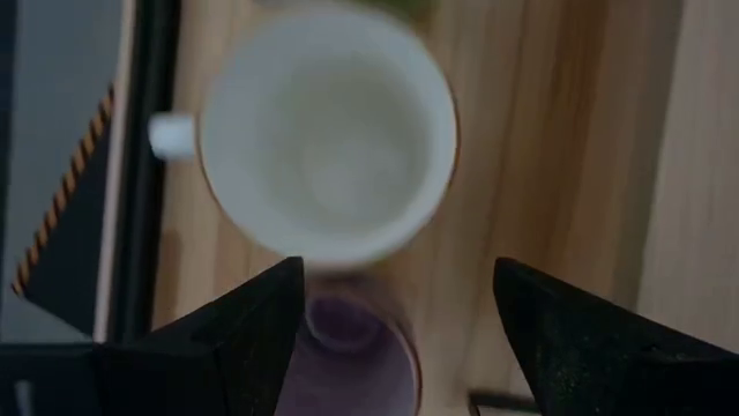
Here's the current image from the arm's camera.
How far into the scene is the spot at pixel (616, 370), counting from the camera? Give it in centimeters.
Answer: 6.2 centimeters
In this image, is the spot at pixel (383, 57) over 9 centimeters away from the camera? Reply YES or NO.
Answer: YES
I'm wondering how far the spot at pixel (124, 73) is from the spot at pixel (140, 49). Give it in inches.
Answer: 0.7 inches
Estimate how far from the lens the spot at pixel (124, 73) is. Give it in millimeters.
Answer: 234 millimeters
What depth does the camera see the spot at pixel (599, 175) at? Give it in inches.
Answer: 9.0 inches
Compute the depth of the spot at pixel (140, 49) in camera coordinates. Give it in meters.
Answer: 0.235 meters
